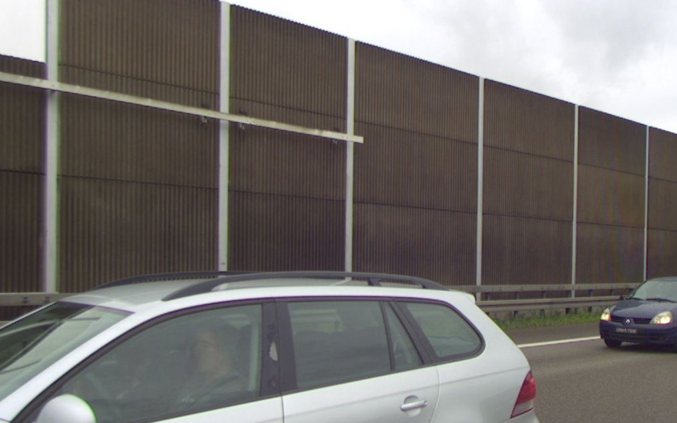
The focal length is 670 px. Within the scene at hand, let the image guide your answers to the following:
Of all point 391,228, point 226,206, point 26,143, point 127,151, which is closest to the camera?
point 26,143

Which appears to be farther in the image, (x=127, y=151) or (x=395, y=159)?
(x=395, y=159)

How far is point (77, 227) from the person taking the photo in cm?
1313

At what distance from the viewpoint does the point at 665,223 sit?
26.6 metres

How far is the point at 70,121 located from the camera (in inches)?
517

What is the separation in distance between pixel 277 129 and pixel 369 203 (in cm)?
315

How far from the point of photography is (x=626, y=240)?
81.0 ft

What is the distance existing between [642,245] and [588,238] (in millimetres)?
3752

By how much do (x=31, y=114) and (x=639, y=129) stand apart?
21.6 m

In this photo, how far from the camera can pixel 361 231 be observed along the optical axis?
17140 mm

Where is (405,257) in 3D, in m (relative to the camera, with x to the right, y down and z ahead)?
(1.83, 1.19, 17.95)

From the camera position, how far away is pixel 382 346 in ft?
14.6

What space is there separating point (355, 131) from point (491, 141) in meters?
5.27

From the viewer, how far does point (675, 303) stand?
12.3 metres

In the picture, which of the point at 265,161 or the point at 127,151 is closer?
the point at 127,151

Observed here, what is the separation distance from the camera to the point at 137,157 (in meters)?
13.8

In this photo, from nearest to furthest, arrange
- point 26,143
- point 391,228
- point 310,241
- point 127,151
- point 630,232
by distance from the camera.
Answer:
point 26,143 → point 127,151 → point 310,241 → point 391,228 → point 630,232

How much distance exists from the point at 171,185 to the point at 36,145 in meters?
2.58

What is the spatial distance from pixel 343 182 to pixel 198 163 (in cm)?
386

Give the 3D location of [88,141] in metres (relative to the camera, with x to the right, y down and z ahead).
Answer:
(-4.77, -1.28, 13.31)

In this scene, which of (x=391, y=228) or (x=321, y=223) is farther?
(x=391, y=228)

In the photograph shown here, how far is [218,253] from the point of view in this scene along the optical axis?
14.7 meters

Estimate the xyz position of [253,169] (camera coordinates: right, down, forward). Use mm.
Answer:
(-1900, -899, 15430)
